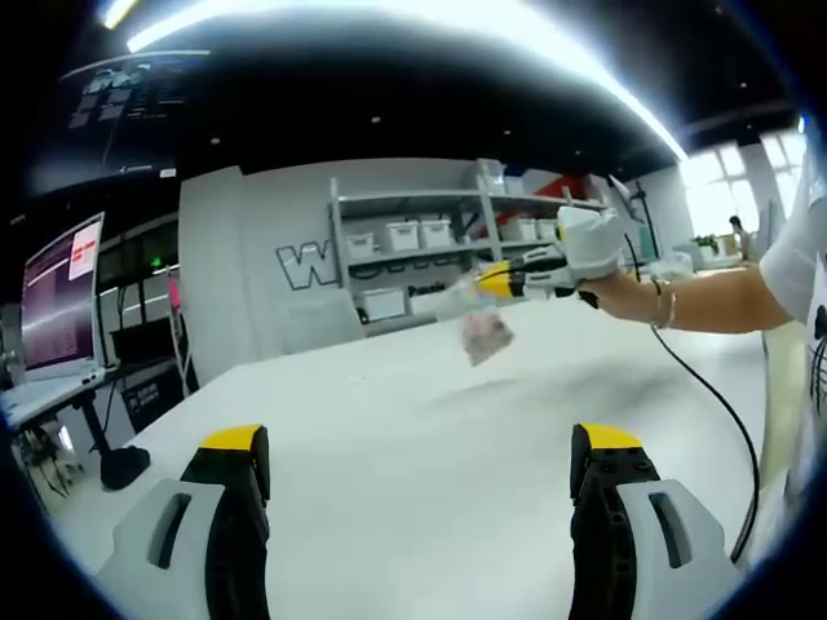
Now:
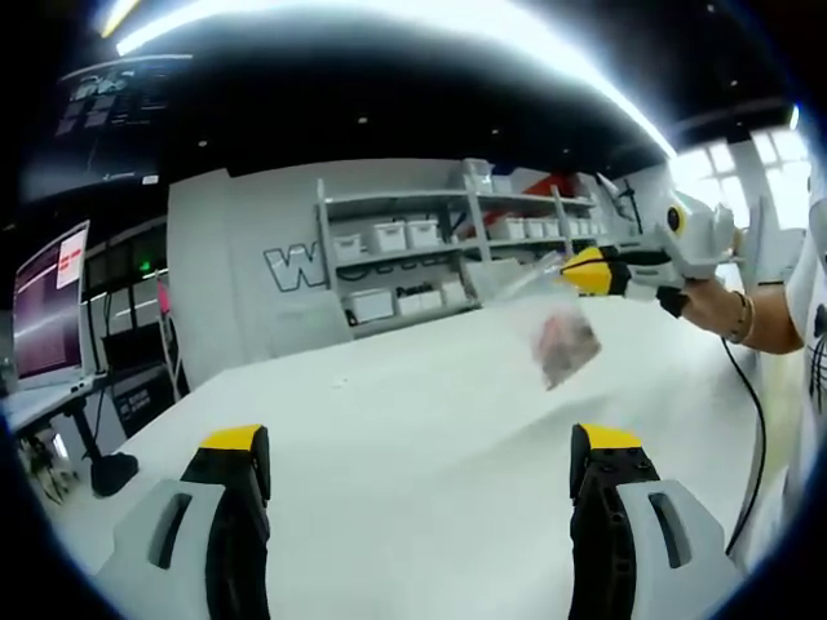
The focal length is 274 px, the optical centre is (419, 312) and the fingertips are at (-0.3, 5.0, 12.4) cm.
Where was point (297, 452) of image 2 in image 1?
[300, 450]
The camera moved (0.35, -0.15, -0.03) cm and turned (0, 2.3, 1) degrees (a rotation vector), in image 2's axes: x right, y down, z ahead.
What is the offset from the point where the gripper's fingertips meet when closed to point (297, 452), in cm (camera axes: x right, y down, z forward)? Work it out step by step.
In image 1: (300, 450)
Lens distortion: too large to triangulate
Depth by eye ≈ 26.3 cm
Right of the camera ≈ -14.0 cm
Down from the camera ≈ 16.1 cm
Offset = (right, down, depth) - fingertips = (-14.0, 16.1, 26.3) - (-0.3, 5.0, 12.4) = (-13.7, 11.1, 13.9) cm
Between the fingers? no
